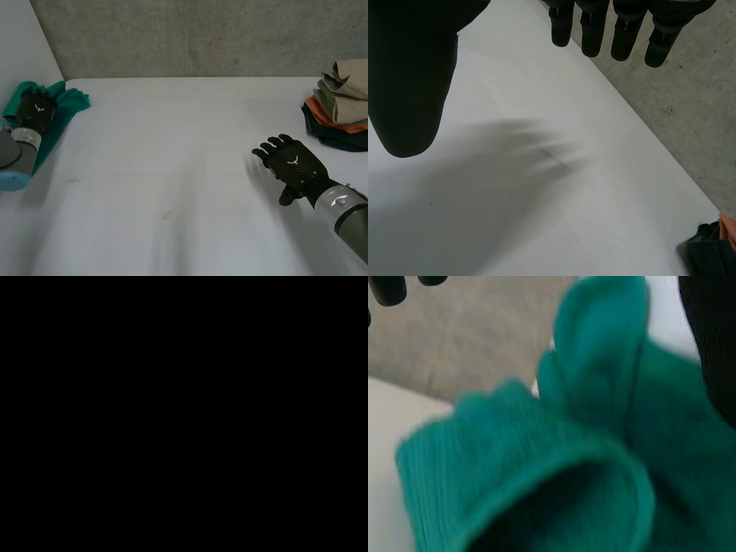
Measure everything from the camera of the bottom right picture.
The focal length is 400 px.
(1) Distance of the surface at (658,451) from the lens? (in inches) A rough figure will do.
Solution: 9in from the camera.
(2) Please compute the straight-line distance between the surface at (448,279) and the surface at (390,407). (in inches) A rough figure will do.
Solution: About 7in.
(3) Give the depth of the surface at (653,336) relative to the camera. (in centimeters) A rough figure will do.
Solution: 28cm from the camera.
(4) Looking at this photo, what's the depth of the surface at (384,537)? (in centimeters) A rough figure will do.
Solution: The surface at (384,537) sits about 33cm away.
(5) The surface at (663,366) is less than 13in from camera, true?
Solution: Yes
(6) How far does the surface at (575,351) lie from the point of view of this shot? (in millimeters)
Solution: 289mm from the camera.
